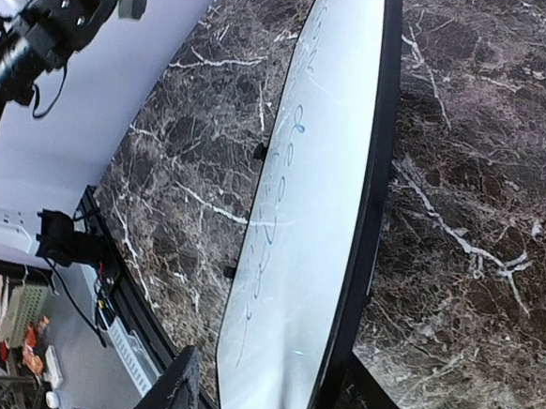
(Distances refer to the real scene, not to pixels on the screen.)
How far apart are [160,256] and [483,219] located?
1.427 feet

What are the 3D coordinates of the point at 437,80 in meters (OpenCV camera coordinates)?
(0.183, -0.136, 0.305)

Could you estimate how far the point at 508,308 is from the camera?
0.720 feet

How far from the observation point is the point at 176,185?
496 mm

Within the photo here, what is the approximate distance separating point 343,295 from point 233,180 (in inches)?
14.18

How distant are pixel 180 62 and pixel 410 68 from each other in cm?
47.4

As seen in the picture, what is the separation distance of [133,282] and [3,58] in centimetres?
40.0

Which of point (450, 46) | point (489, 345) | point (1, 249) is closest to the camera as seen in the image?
point (489, 345)

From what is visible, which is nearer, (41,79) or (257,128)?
(257,128)

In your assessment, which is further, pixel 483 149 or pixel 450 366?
pixel 483 149

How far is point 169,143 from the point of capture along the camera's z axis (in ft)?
1.777

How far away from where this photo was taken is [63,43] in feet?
0.677

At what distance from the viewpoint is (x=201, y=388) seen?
37.0 cm

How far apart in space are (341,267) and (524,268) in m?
0.243

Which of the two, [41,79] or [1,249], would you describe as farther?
[1,249]

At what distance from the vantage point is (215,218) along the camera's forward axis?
0.432 m

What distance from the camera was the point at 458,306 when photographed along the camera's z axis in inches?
9.68

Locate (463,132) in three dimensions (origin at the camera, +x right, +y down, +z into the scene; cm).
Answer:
(19.2, -7.1, 27.9)

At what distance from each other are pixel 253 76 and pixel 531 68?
382 millimetres

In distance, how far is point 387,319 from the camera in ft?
0.913

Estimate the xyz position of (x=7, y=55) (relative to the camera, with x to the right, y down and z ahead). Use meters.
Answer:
(-0.249, -0.138, 0.207)

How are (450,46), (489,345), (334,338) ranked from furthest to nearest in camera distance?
(450,46), (489,345), (334,338)

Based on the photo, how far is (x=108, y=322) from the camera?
1.691 ft
